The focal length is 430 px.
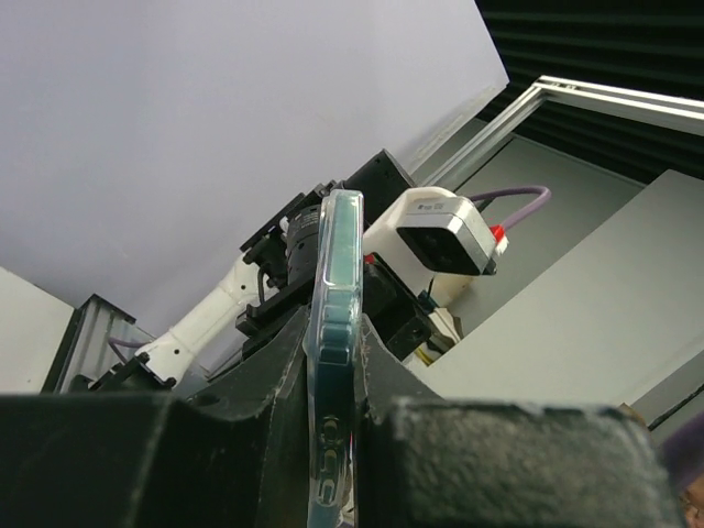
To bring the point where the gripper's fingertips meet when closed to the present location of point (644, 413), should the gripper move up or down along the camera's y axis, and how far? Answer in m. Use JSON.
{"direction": "down", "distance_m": 0.689}

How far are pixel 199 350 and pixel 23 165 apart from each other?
1.393ft

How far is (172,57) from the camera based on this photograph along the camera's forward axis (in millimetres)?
688

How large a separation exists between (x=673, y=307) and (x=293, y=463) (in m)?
2.711

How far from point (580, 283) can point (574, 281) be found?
0.036m

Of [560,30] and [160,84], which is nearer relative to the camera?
[160,84]

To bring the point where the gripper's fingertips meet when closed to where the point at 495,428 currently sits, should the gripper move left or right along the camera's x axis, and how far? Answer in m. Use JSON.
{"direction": "right", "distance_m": 0.016}

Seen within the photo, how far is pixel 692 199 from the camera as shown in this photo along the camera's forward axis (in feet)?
8.166

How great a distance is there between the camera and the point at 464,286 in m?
3.158

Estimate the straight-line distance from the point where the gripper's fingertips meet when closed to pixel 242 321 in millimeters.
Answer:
128

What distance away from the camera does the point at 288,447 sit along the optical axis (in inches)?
3.26

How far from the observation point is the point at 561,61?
9.309 ft

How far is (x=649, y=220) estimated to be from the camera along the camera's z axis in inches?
100.81

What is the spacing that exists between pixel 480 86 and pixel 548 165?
2.876 m

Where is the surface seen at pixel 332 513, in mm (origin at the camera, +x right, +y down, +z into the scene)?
(-4, 59, 104)

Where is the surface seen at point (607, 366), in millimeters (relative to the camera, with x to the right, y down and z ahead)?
(1332, 505, 2211)

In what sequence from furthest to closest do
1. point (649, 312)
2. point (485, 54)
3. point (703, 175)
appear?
point (703, 175) → point (649, 312) → point (485, 54)

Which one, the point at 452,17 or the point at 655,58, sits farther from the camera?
the point at 655,58

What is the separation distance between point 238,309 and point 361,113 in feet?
1.591

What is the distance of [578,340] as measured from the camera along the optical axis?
93.52 inches

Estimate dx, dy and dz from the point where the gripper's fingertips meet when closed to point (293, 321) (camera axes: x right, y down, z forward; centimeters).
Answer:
(-1.2, -0.1, -2.1)

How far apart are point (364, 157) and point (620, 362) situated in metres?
2.000

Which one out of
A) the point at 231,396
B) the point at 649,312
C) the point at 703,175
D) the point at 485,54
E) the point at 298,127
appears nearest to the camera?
the point at 231,396

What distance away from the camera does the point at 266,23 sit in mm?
721

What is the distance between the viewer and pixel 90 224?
2.453 ft

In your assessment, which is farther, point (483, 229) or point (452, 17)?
point (452, 17)

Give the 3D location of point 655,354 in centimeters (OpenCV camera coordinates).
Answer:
(152.0, 42.7, 212.9)
